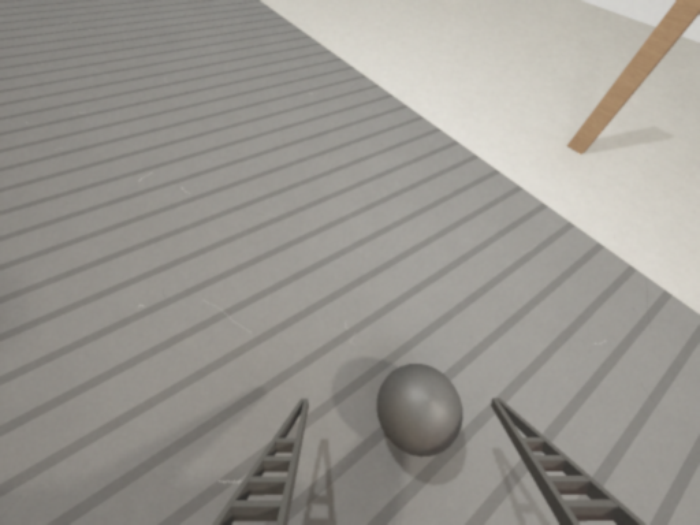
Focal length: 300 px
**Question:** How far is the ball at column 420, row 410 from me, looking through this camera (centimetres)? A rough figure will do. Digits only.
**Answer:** 14

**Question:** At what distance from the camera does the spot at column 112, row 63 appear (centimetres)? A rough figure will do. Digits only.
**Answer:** 37

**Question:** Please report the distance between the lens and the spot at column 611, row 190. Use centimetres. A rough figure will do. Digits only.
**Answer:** 140

